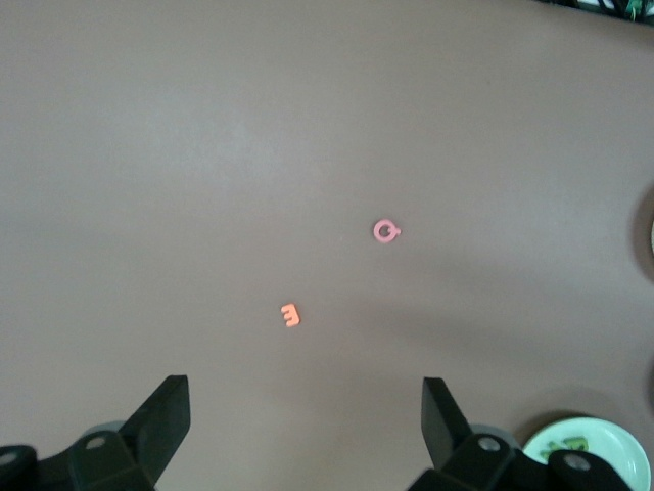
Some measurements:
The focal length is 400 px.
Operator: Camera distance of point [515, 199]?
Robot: About 0.578 m
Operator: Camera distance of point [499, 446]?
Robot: About 0.101 m
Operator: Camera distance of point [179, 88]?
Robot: About 0.583 m
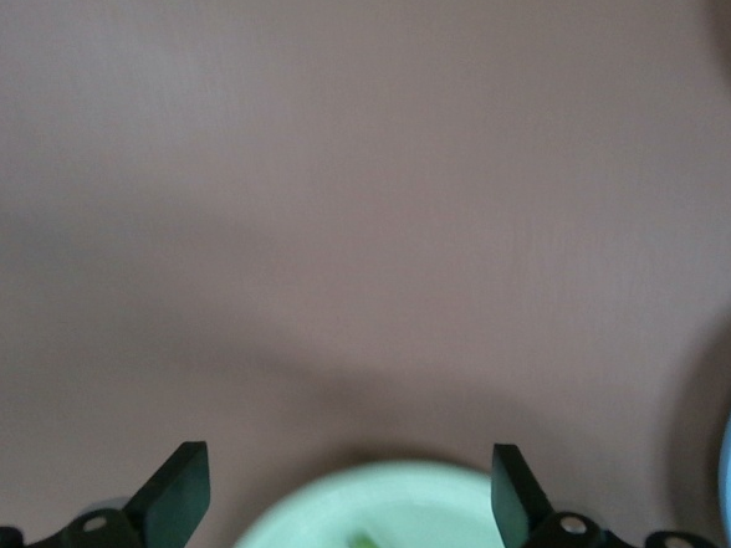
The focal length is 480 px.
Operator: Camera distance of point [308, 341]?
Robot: About 0.243 m
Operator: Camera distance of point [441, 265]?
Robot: About 0.238 m
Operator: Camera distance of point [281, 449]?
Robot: About 0.245 m
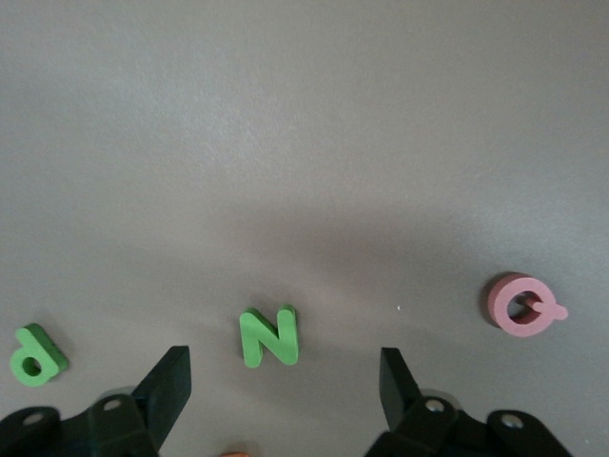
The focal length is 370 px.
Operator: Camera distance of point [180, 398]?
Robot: About 0.143 m
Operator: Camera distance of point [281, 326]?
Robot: About 0.199 m
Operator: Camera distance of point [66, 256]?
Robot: About 0.204 m
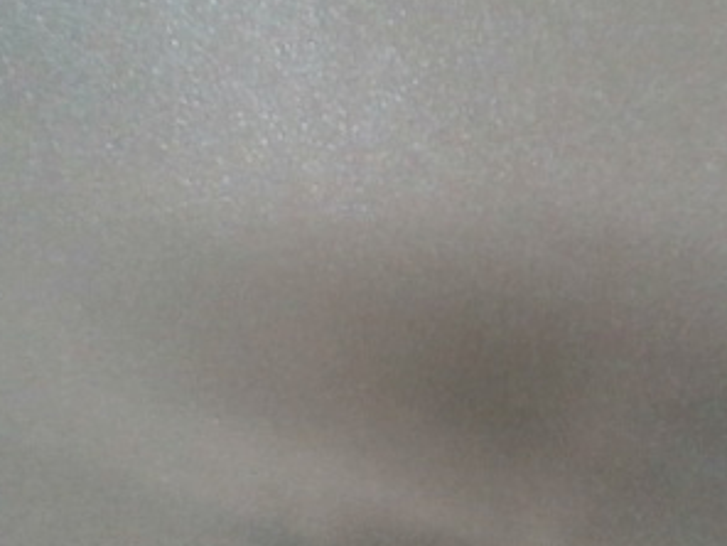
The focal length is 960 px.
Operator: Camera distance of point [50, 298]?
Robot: About 0.157 m
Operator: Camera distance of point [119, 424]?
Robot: About 0.157 m
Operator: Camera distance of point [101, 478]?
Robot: About 0.158 m
